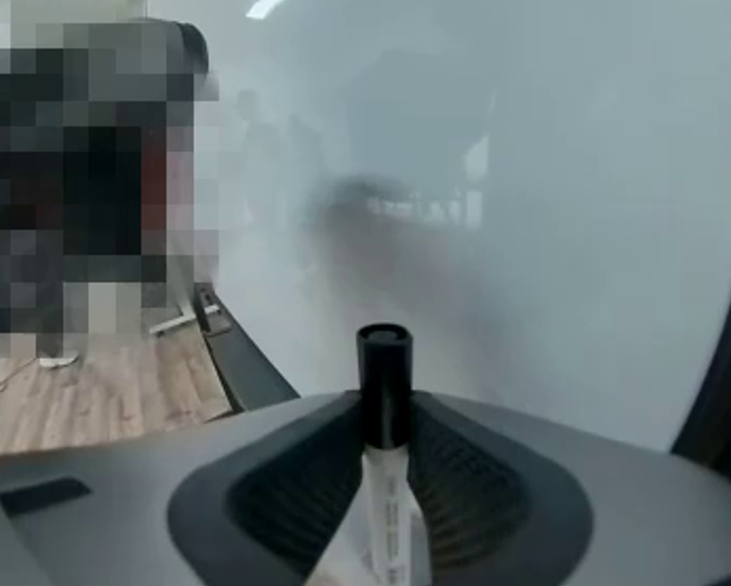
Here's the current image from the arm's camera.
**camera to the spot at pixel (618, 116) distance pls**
0.056 m.

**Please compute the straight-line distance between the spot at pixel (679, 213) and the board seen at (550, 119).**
0.042 m.

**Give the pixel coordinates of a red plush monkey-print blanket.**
Red plush monkey-print blanket not visible.

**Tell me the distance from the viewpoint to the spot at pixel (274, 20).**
0.152 m.

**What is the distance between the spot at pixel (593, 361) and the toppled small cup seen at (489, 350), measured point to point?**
No toppled small cup in view.

